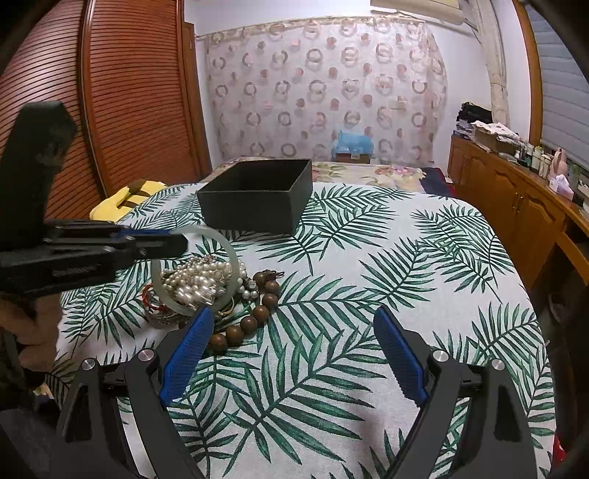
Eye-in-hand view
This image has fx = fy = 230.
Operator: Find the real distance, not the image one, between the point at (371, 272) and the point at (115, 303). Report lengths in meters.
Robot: Somewhere around 0.287 metres.
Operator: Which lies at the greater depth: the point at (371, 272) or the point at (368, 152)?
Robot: The point at (368, 152), by depth.
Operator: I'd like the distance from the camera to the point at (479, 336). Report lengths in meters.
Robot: The depth is 0.134 metres.
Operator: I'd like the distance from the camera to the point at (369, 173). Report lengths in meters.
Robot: 1.232 metres.
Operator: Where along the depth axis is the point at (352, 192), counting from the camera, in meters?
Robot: The depth is 0.353 metres.
